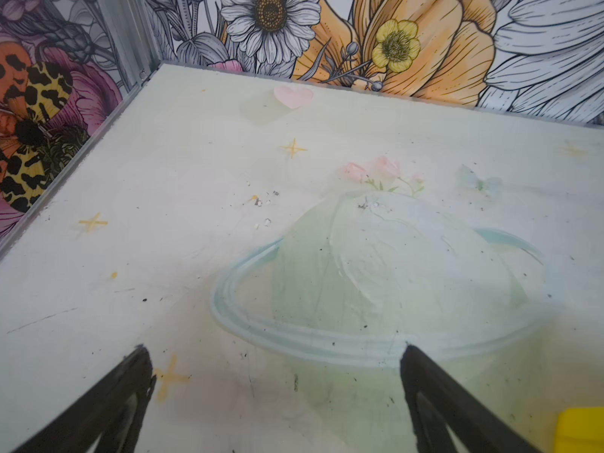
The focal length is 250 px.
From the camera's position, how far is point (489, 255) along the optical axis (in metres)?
0.233

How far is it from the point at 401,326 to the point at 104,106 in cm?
42.2

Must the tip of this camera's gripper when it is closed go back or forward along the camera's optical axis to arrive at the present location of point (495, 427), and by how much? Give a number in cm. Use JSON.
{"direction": "back", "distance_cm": 2.9}

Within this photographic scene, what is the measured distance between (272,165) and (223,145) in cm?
5.9

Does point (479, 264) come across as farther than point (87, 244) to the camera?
Yes

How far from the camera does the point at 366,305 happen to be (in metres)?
0.195

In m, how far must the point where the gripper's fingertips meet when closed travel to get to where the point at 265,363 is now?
0.079

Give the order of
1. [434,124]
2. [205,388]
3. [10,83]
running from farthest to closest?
1. [434,124]
2. [10,83]
3. [205,388]

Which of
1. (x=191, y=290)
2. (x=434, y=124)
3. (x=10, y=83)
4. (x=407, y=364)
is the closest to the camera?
(x=407, y=364)

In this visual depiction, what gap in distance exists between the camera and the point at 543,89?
14.25 inches

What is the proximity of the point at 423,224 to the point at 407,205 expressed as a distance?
2.2 cm

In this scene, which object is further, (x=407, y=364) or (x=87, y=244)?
(x=87, y=244)

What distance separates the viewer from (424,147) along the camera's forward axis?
11.80 inches

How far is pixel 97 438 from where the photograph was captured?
2.51 inches

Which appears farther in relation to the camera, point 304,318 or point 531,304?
point 531,304

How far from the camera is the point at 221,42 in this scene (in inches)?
13.77

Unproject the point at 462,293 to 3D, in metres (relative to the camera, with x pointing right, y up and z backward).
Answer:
(0.122, -0.048, -0.210)

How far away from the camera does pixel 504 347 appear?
19.3 cm

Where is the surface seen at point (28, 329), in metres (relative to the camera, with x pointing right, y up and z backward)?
(-0.180, -0.064, -0.153)

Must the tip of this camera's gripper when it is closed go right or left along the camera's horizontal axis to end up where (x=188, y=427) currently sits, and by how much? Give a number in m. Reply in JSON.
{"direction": "left", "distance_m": 0.055}

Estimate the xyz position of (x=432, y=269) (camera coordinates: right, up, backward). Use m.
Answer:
(0.104, -0.032, -0.218)

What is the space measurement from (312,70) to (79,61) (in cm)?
29.4

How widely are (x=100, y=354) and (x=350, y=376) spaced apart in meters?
0.160

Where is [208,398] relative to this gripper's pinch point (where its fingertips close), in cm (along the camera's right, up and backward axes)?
(-4.7, -4.8, -5.5)

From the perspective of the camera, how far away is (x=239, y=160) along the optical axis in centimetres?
25.6

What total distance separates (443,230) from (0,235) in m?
0.416

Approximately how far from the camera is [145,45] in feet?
1.118
